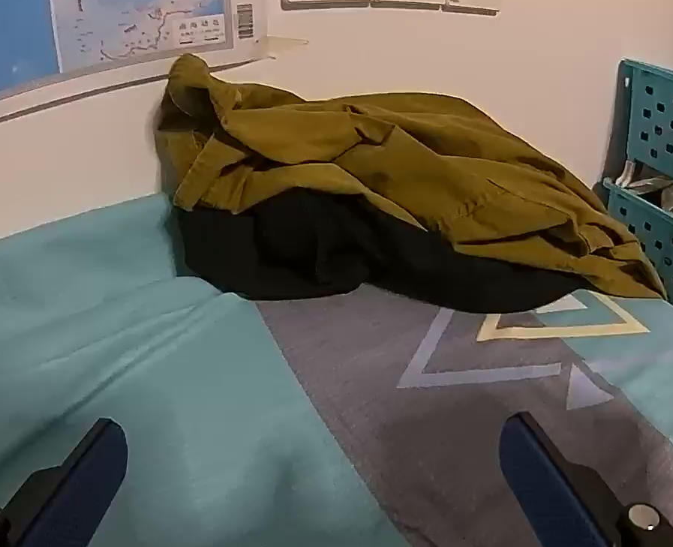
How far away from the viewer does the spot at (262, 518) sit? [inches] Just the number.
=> 7.2
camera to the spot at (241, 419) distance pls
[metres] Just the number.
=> 0.226
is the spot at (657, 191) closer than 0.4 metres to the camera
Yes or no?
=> No.
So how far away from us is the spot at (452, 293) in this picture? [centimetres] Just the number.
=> 30.0
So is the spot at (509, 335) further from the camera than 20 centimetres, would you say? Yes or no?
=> Yes.
